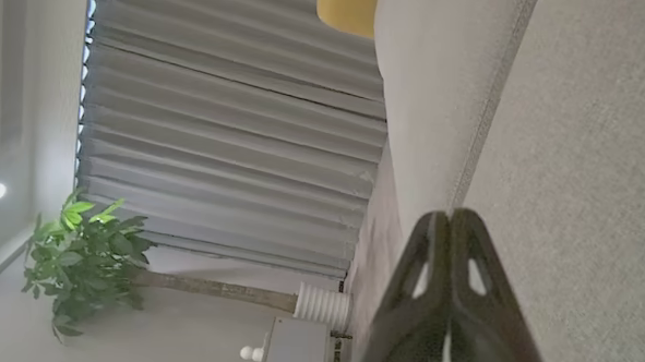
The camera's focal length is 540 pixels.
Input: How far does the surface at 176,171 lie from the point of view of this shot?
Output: 419.2 cm
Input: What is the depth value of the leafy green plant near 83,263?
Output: 345.4 cm
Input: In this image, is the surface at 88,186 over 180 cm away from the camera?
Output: yes
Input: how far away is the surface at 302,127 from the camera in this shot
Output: 396.9 cm
